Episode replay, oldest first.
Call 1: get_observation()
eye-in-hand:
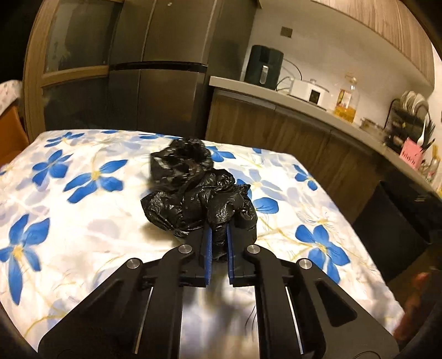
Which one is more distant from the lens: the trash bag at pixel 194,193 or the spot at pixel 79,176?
The spot at pixel 79,176.
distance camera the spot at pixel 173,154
0.193m.
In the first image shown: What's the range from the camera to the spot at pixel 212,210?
0.107m.
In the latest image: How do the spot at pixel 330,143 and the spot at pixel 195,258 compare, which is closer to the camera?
The spot at pixel 195,258.
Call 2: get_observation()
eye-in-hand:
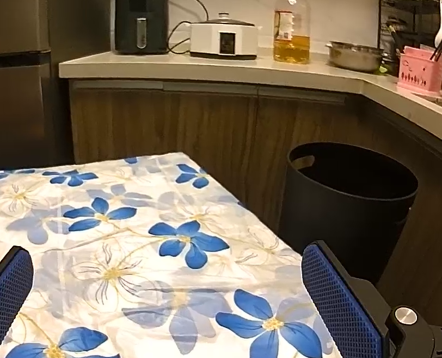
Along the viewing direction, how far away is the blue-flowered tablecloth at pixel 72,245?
0.362m.
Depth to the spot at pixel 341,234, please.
0.429m.
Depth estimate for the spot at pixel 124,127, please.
1.030m.
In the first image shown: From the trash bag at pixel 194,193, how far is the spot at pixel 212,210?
0.026m.
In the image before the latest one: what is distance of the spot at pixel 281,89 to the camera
1.028m.
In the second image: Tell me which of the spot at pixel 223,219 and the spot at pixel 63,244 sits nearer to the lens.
The spot at pixel 63,244.
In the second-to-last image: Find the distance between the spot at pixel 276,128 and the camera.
0.747m.
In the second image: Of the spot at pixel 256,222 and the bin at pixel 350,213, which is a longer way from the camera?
The spot at pixel 256,222.
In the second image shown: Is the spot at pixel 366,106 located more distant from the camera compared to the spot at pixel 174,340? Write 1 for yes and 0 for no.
1
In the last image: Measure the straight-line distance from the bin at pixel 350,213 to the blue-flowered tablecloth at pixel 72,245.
0.349m.
